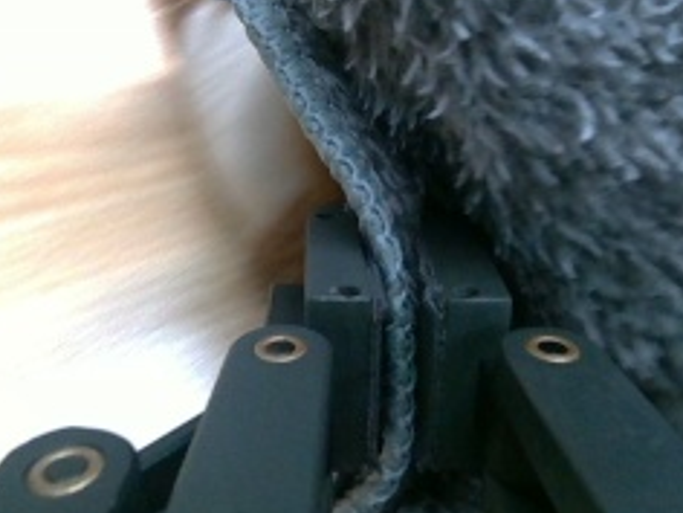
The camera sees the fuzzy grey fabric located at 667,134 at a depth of 8 cm.
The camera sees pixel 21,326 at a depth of 12 cm.
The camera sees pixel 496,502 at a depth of 7 cm.
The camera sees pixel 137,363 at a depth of 13 cm.
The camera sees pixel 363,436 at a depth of 9 cm.
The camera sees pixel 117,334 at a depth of 13 cm.
